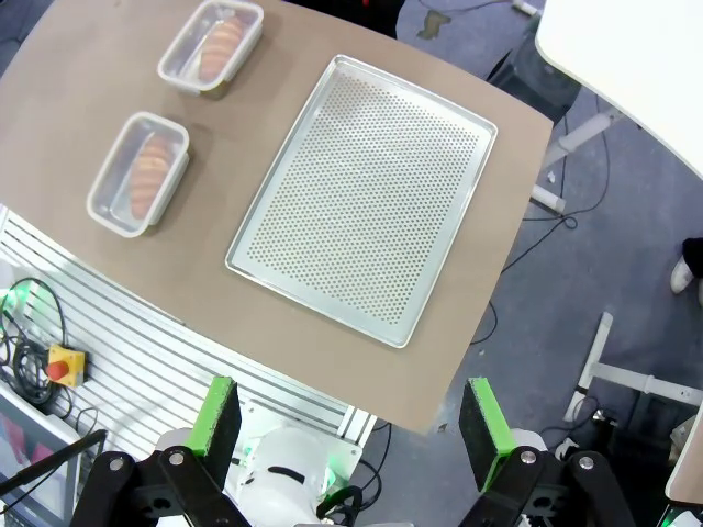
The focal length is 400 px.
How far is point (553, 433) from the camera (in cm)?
151.3
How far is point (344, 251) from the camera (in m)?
0.607
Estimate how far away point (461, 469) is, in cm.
149.0
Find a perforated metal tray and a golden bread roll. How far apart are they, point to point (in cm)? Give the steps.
Perforated metal tray: pixel (347, 231), depth: about 61.0 cm
Golden bread roll: pixel (149, 167), depth: about 57.7 cm
Difference across the image: about 34.1 cm
Depth difference = 61.0 - 57.7 = 3.3 cm
Straight-line distance = sqrt(difference across the image^2 + depth difference^2) = sqrt(34.1^2 + 3.3^2) = 34.3 cm
